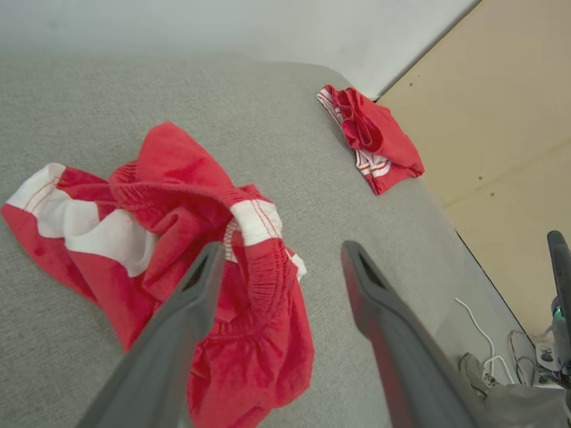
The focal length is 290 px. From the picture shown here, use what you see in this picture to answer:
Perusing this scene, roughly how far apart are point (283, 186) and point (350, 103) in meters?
0.199

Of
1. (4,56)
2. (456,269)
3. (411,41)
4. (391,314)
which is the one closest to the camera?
(391,314)

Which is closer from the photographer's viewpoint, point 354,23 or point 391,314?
point 391,314

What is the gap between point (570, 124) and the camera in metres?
1.016

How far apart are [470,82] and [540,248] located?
2.442 ft

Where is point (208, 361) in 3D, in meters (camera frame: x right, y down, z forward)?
(-0.045, 0.086, 0.163)

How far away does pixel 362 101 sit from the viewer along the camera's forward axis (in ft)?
1.476

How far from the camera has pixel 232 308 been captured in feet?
0.519

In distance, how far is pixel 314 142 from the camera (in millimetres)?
400

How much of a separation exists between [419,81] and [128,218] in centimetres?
142.3

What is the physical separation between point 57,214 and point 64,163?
57mm

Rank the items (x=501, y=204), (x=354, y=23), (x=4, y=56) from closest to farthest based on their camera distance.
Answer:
1. (x=4, y=56)
2. (x=354, y=23)
3. (x=501, y=204)

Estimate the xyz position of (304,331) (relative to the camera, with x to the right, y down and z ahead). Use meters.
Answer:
(0.011, 0.068, 0.165)

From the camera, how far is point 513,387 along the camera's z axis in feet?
2.745

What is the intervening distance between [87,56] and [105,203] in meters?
0.191

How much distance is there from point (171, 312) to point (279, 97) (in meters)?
0.392

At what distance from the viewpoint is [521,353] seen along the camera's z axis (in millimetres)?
1222

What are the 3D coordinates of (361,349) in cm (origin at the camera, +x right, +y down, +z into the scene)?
(7.6, 13.6, 28.4)

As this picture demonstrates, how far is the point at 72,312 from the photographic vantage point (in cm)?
16.3

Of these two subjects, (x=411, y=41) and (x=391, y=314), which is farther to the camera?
(x=411, y=41)

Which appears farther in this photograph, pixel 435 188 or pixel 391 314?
pixel 435 188

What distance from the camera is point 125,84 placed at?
279mm

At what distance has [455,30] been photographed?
3.757 ft
